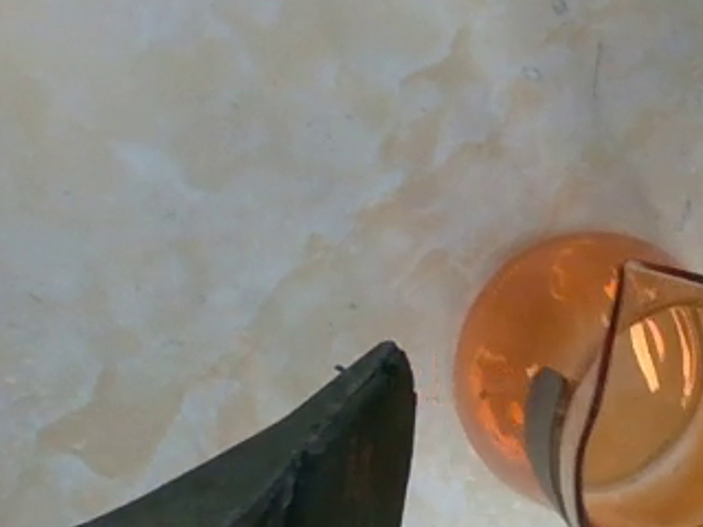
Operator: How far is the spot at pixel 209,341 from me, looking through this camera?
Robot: Roughly 30.5 cm from the viewpoint.
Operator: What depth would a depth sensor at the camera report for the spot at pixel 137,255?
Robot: Maybe 30.4 cm.
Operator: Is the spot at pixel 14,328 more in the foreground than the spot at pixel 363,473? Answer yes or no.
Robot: No.
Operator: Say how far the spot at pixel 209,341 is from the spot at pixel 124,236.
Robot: 4.0 cm or so.
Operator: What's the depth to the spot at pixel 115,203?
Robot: Close to 30.3 cm.
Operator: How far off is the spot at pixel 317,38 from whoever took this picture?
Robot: Around 30.0 cm.
